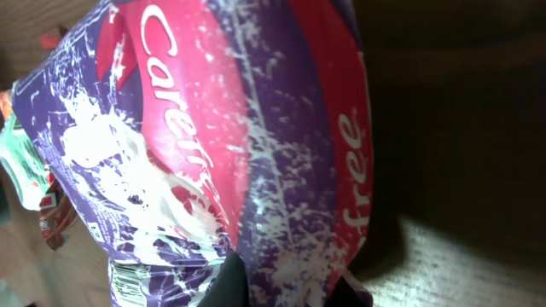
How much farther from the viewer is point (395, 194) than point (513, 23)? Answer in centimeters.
2.7
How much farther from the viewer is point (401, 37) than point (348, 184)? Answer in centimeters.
2.1
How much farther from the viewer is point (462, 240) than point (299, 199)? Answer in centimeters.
2.6
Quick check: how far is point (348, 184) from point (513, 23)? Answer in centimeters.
6.0
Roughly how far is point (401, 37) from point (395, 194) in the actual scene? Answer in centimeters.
5.2
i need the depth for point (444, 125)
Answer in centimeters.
8.4
